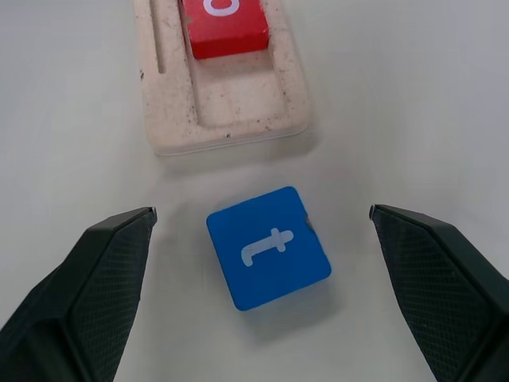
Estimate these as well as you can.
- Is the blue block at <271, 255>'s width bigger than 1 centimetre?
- Yes.
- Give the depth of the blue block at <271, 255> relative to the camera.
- Estimated at 95 millimetres.
